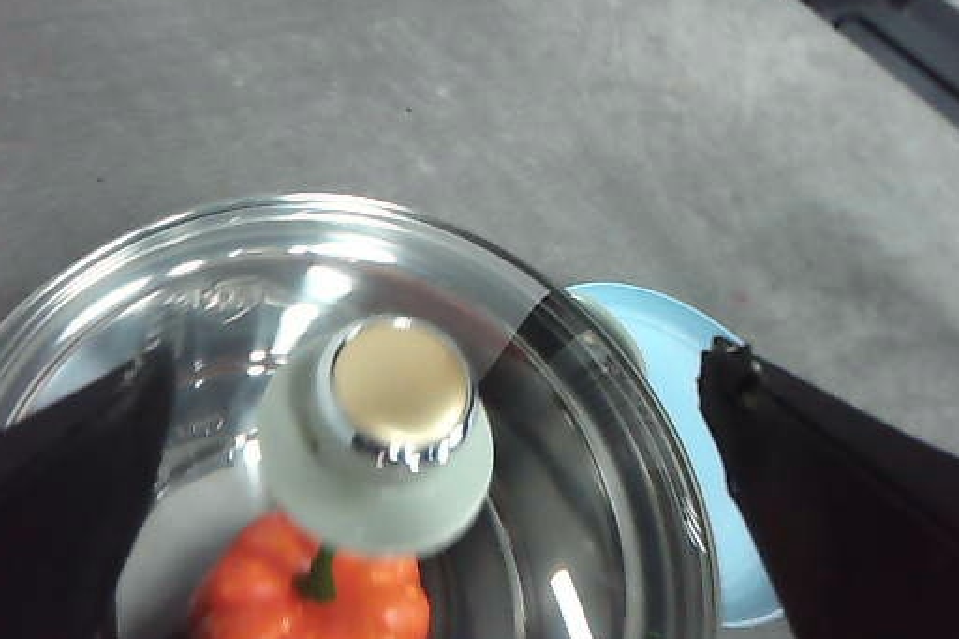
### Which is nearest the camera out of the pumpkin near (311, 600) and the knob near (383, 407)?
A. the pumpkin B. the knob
B

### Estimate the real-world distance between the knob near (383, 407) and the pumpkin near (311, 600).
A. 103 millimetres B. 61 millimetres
A

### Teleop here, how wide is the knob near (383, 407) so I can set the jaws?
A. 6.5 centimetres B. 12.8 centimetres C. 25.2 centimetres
A

